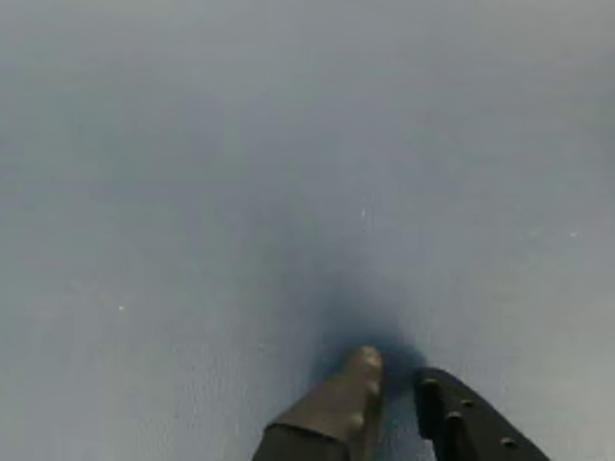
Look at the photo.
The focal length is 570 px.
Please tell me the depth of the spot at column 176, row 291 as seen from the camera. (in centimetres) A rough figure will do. 13 centimetres
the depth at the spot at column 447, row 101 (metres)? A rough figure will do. 0.13 metres
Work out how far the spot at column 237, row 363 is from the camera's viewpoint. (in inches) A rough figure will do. 5 inches
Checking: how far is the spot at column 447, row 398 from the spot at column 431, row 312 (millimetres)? 27 millimetres
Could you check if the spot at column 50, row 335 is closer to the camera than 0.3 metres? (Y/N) Y
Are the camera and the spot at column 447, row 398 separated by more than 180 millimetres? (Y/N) N
